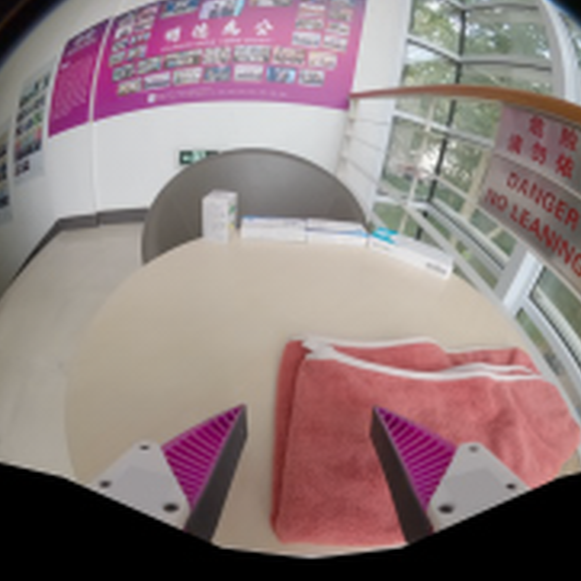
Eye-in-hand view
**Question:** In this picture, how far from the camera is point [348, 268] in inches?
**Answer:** 16.5 inches

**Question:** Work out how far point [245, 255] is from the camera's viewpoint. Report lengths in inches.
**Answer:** 16.5 inches

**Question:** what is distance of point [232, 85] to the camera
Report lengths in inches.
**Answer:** 65.2 inches

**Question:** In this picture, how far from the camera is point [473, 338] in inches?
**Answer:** 12.3 inches

